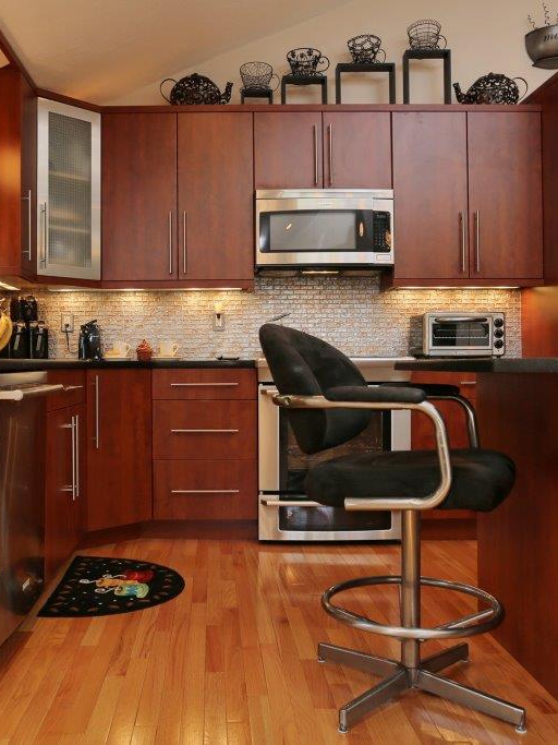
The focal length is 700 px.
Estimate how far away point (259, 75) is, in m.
4.141
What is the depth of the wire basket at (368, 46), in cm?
413.3
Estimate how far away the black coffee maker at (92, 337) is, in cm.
410.5
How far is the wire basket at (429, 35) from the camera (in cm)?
412.5
